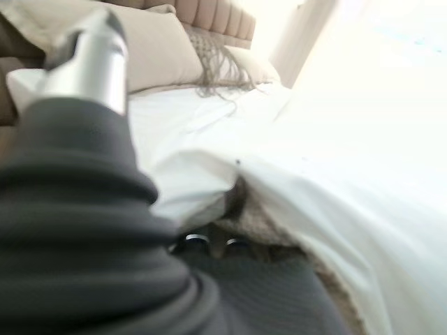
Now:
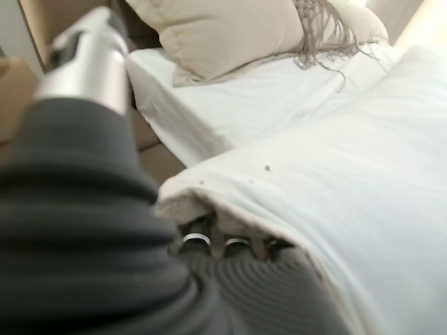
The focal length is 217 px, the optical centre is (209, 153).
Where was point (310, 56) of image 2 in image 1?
[210, 88]
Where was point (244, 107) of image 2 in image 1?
[132, 124]
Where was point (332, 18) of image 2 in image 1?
[226, 59]
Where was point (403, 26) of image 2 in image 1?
[296, 74]
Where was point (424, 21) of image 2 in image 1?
[310, 70]
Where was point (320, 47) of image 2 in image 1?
[218, 82]
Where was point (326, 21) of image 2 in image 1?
[221, 61]
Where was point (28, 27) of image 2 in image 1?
out of view
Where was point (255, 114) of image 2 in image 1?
[143, 130]
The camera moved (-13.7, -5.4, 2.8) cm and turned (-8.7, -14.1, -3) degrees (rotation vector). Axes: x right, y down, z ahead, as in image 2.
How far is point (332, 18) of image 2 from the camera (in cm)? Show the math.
Match in image 1: (226, 59)
Lens distortion: too large to triangulate
Estimated depth ~ 94.0 cm
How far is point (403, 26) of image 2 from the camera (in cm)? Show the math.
Match in image 1: (296, 74)
Lens distortion: too large to triangulate
Estimated depth ~ 239.3 cm
